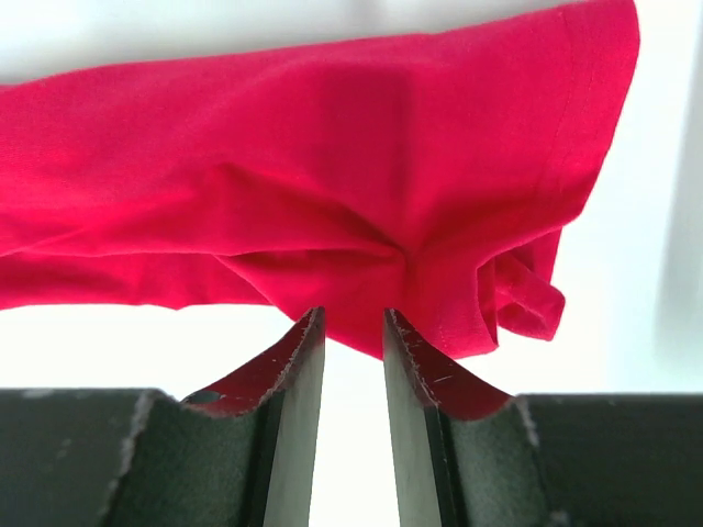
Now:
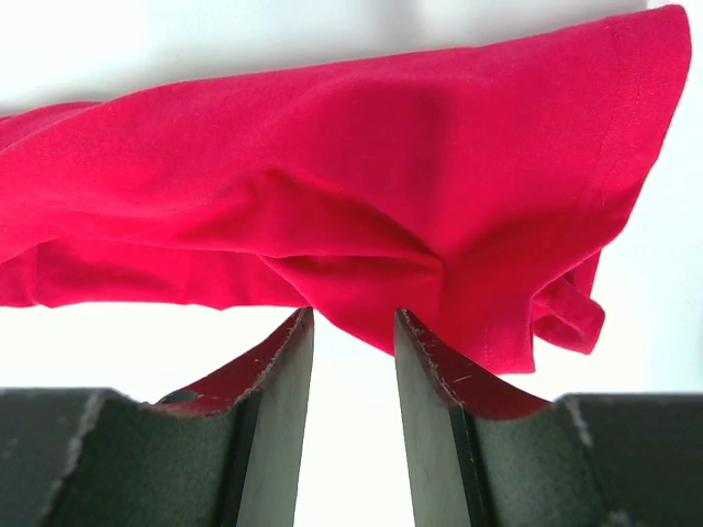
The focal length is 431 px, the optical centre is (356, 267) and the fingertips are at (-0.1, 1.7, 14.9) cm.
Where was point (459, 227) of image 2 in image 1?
[419, 217]
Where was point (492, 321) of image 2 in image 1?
[454, 310]
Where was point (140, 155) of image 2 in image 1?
[74, 137]
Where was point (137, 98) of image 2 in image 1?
[75, 77]
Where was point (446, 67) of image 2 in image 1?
[403, 52]
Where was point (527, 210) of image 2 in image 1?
[486, 198]
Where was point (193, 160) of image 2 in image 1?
[136, 144]
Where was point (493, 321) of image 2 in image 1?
[456, 309]
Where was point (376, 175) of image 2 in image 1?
[333, 164]
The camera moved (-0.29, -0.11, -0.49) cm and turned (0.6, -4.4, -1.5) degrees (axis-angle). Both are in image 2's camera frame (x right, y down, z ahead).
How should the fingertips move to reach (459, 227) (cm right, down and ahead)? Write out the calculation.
Match in image 1: (419, 217)
Lens distortion: small
With the camera's turn undone = (419, 217) rotated by (-0.6, 4.4, 1.5) degrees = (454, 223)
Parallax in x = 454 − 459 = -5 px, too small to triangulate
Depth by eye ≈ 18.1 cm
Right of the camera = (x − centre x) × depth ÷ focal length = (459 − 356) × 18.1 ÷ 431 = 4.3 cm
Down from the camera = (y − centre y) × depth ÷ focal length = (227 − 267) × 18.1 ÷ 431 = -1.7 cm
Offset = (right, down, depth) − fingertips = (4.3, -1.7, 18.1) − (-0.1, 1.7, 14.9) = (4.4, -3.4, 3.2) cm
Is that point where the fingertips would close? no
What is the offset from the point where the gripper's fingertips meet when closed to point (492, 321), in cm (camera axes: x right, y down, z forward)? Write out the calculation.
Match in image 1: (454, 310)
Lens distortion: small
With the camera's turn undone = (454, 310) rotated by (-0.6, 4.4, 1.5) degrees = (488, 319)
Parallax in x = 488 − 492 = -4 px, too small to triangulate
Depth by eye ≈ 16.6 cm
Right of the camera = (x − centre x) × depth ÷ focal length = (492 − 356) × 16.6 ÷ 431 = 5.2 cm
Down from the camera = (y − centre y) × depth ÷ focal length = (321 − 267) × 16.6 ÷ 431 = 2.1 cm
Offset = (right, down, depth) − fingertips = (5.2, 2.1, 16.6) − (-0.1, 1.7, 14.9) = (5.3, 0.4, 1.7) cm
Is that point where the fingertips would close? no
